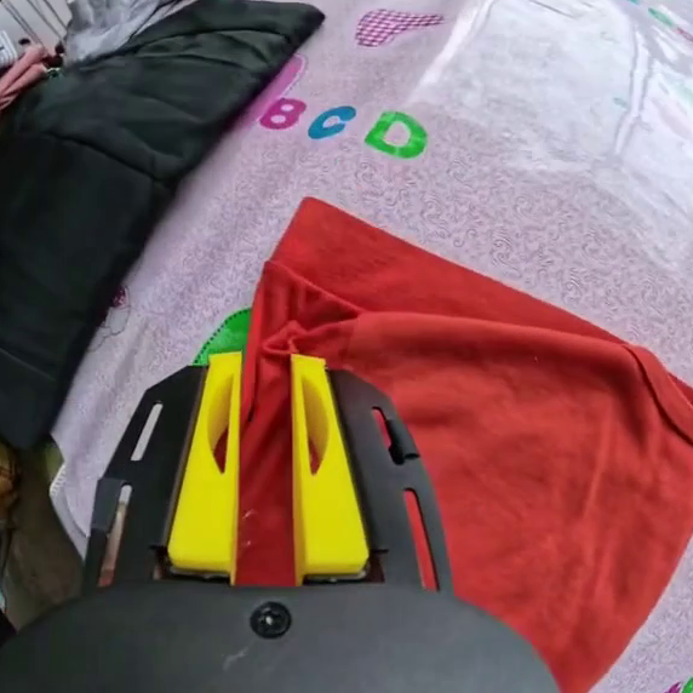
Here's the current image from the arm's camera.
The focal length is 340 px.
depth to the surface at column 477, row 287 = 193 mm.
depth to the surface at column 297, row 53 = 285 mm.
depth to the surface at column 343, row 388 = 103 mm.
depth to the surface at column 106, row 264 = 239 mm.
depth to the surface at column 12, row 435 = 212 mm.
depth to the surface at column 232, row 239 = 237 mm.
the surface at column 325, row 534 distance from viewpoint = 63 mm.
